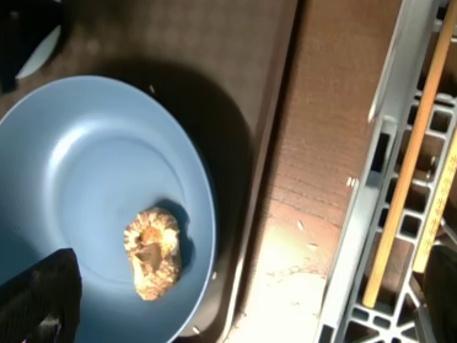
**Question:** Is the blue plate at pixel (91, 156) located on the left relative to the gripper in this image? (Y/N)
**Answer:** Y

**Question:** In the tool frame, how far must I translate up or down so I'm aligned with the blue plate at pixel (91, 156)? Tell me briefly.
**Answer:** Shift 0.078 metres down.

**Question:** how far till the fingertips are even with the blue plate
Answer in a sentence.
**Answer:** Ignoring sideways offset, the blue plate is ahead of the fingertips along the tool axis by 0.213 metres.

